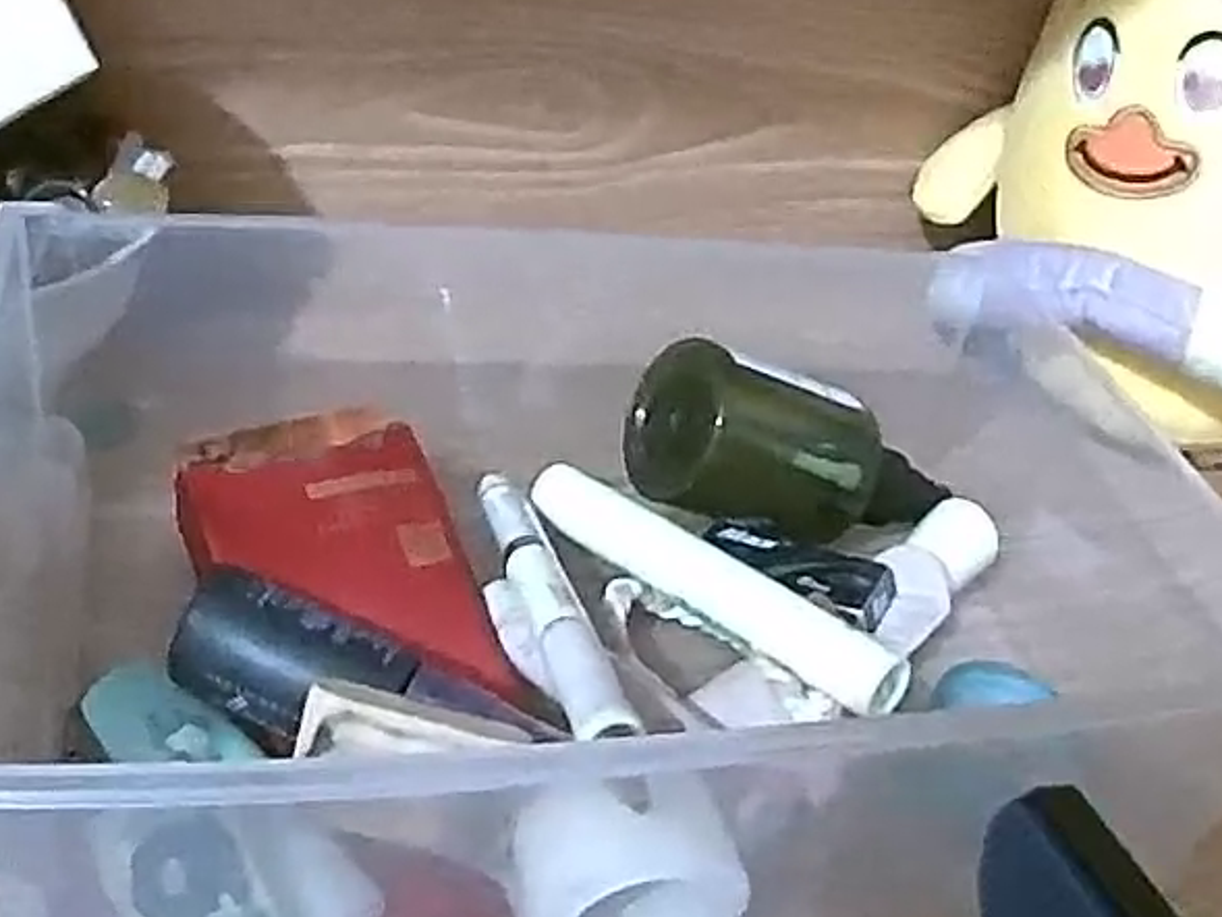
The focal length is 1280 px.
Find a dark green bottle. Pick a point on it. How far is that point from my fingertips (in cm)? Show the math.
Where the fingertips would meet: pixel (482, 781), depth ≈ 13.1 cm
Dark green bottle: pixel (733, 440), depth ≈ 29.2 cm
Ahead = object depth - fingertip depth = 29.2 - 13.1 = 16.1 cm
Right of the fingertips ≈ 5.8 cm
Down from the fingertips ≈ -3.7 cm
Straight-line distance = √(ahead² + right² + down²) = √(16.1² + 5.8² + (-3.7)²) = 17.5 cm
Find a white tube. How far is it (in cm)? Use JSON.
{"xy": [779, 627], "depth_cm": 26.2}
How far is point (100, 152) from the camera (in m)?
0.339
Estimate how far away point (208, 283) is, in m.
0.285
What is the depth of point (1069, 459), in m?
0.293
